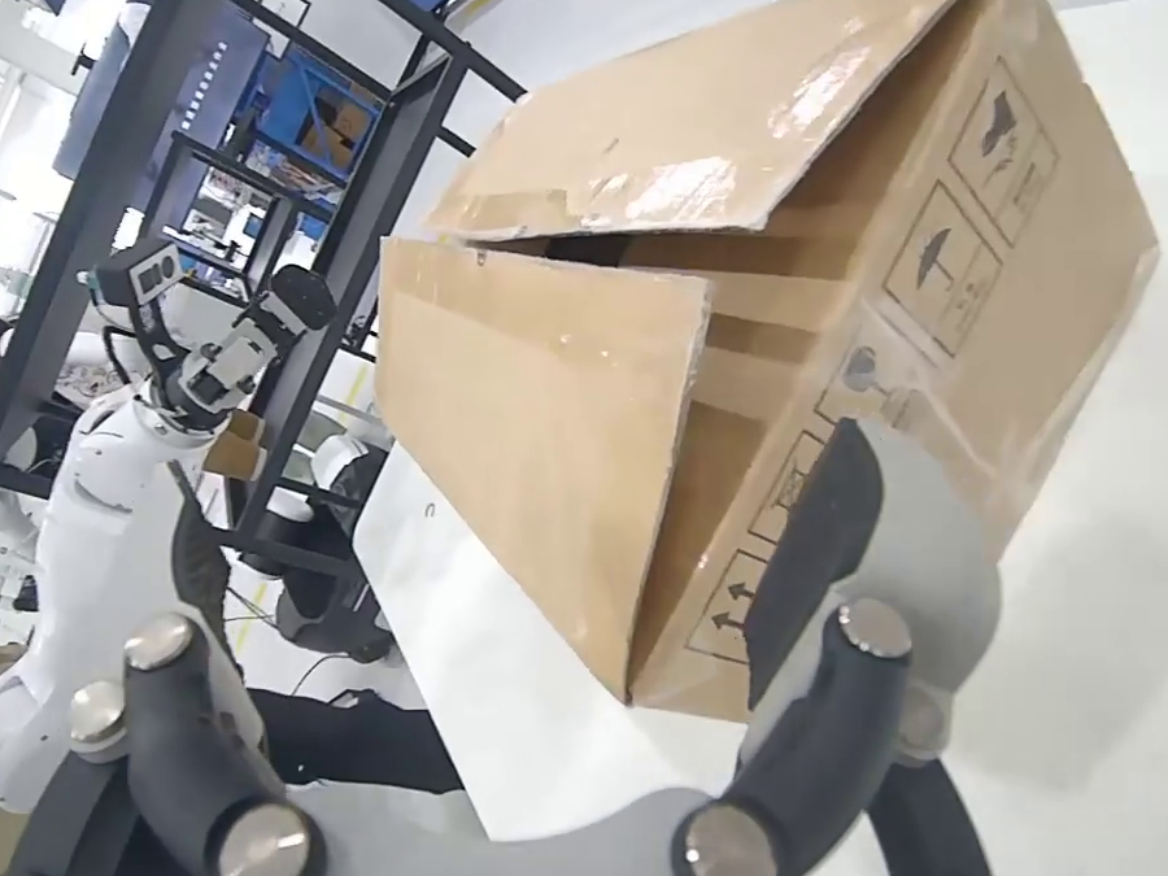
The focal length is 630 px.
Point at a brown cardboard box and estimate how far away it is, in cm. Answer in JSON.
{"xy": [867, 196], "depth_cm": 17.0}
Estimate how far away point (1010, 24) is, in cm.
16.3
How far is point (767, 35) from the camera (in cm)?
21.2
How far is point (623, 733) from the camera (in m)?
0.379
